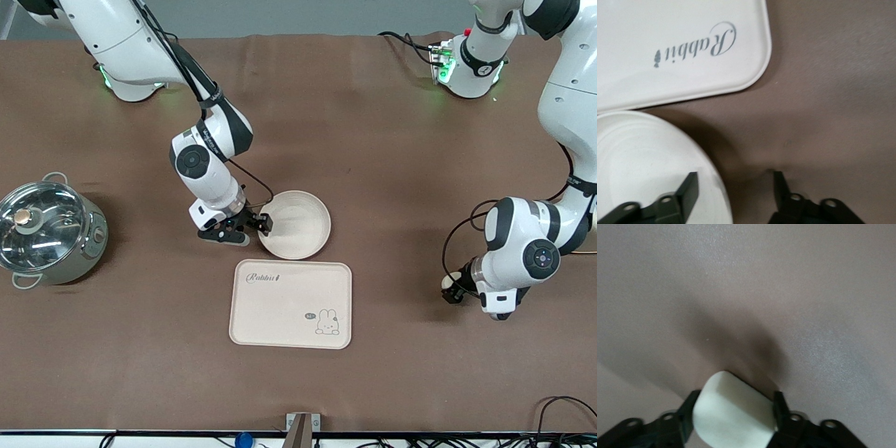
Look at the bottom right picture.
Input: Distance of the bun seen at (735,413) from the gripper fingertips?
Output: Around 55 millimetres, I'd say.
